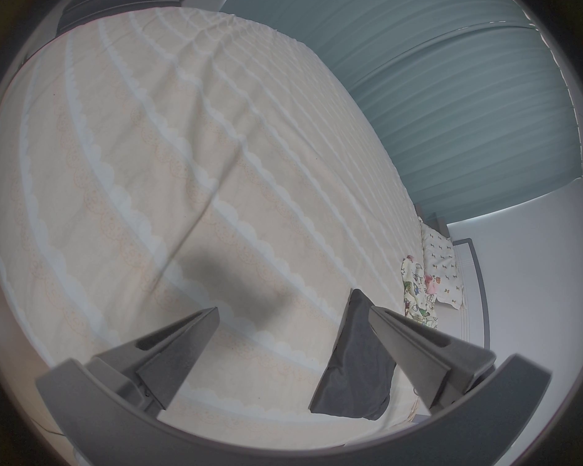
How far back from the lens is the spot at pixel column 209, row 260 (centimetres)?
13.3 centimetres
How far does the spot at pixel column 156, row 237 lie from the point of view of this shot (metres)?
0.105 metres
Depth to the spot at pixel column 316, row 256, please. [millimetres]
226 millimetres
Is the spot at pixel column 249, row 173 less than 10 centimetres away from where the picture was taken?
Nope
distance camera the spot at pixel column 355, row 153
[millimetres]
452 millimetres
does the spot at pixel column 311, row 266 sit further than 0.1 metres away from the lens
Yep
